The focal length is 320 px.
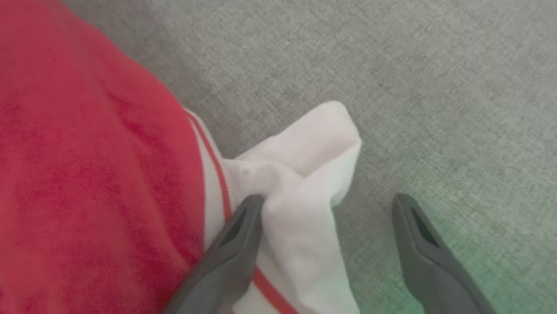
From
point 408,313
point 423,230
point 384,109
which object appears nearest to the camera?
point 423,230

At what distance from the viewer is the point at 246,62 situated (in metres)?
0.144

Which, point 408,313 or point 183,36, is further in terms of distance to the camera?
point 183,36

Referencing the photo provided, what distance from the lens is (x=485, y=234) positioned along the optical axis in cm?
11.6

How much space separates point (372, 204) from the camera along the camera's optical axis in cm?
12.0

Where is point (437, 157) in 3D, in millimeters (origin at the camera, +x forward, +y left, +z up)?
(125, -66, 0)

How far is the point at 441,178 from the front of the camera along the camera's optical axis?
12.2 centimetres

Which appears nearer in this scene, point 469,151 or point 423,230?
point 423,230

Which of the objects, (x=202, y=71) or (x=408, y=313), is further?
(x=202, y=71)

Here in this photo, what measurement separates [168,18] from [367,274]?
137 mm

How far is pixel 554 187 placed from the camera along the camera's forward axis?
0.121 m

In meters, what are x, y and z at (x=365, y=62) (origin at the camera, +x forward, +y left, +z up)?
(0.140, -0.039, 0.042)

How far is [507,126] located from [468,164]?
29 millimetres

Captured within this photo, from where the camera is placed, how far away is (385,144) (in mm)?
127

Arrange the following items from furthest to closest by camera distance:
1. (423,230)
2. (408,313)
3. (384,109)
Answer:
(384,109)
(408,313)
(423,230)

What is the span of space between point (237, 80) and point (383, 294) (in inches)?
4.06

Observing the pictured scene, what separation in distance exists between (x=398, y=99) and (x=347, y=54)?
0.031m

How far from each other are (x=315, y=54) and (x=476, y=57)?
7.7 cm

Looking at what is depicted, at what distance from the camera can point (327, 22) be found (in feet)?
0.481

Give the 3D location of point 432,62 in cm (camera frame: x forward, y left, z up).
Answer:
(13.9, -7.2, 4.4)

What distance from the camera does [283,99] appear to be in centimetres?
13.8

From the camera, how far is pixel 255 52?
0.145 meters
